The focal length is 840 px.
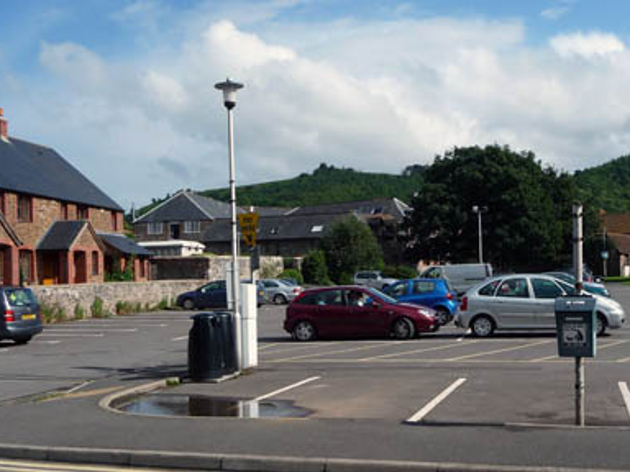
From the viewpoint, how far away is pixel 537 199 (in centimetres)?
7063

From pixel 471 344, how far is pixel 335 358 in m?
3.57

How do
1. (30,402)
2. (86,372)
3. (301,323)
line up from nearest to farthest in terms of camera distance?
(30,402) < (86,372) < (301,323)

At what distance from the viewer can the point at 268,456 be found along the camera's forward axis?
8.16 m

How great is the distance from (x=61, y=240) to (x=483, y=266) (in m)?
24.9

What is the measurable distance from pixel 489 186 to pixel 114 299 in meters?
40.3

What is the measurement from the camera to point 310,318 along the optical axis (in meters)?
22.6

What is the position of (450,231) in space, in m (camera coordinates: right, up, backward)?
(11.71, 0.35, -71.70)

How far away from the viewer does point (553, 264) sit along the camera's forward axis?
73542 millimetres

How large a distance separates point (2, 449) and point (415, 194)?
67.2 m

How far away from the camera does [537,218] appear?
6988 centimetres

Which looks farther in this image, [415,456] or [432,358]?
[432,358]

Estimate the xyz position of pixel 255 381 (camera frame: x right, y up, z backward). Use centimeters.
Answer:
(-102, -251, -1461)

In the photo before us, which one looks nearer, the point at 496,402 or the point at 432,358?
the point at 496,402

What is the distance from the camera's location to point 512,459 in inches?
297

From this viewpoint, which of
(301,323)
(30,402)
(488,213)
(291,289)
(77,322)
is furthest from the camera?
(488,213)

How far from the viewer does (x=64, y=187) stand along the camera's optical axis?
5585 cm

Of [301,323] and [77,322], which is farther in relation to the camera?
[77,322]

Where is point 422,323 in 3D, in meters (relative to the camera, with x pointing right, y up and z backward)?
(2.83, -2.31, -21.84)

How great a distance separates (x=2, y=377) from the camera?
55.8ft

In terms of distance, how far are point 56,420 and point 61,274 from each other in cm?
4175

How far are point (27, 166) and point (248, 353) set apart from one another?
42068mm

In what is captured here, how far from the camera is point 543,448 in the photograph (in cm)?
791
